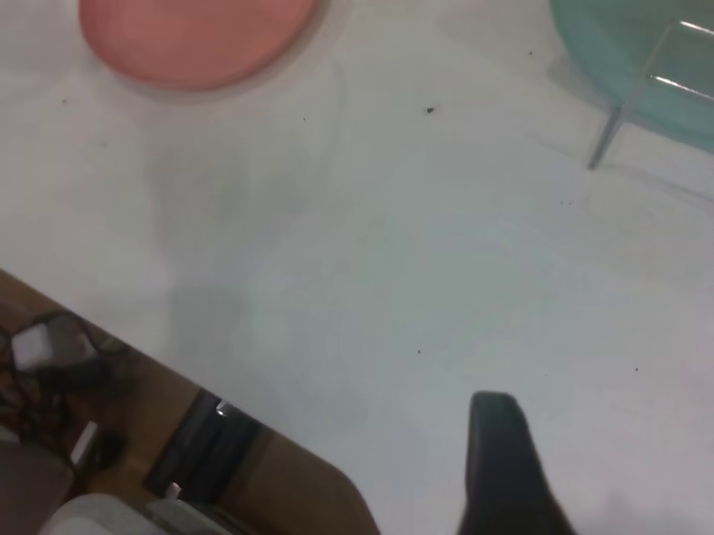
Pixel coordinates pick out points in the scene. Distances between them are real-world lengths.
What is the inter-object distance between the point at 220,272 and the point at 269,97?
0.140 metres

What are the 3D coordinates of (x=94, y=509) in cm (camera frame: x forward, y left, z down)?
(76.1, 28.5, 26.3)

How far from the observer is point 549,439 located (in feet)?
1.286

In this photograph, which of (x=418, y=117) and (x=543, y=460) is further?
(x=418, y=117)

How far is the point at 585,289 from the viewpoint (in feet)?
1.363

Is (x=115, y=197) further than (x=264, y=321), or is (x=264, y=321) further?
(x=115, y=197)

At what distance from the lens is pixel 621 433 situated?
0.385 meters

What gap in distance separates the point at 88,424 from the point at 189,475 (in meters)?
0.327

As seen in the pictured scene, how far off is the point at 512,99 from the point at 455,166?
6.2cm

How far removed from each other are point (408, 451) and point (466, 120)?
226mm

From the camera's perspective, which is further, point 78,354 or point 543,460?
point 78,354

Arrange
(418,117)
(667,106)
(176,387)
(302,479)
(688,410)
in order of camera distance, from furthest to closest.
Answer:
1. (176,387)
2. (302,479)
3. (418,117)
4. (667,106)
5. (688,410)

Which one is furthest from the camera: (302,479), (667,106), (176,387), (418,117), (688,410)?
(176,387)

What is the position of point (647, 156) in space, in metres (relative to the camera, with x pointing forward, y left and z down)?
(0.434, -0.188, -0.074)

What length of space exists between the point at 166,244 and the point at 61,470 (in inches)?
44.27

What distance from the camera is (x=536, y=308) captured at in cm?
41.8

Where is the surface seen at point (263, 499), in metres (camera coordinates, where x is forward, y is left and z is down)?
(1.302, 0.166, 0.433)

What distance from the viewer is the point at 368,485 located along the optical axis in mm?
404

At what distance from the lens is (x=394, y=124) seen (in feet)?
1.577

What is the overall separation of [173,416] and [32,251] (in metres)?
1.050

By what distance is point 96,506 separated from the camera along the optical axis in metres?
0.766

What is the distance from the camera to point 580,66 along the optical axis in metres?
0.439

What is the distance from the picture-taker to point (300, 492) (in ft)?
4.245
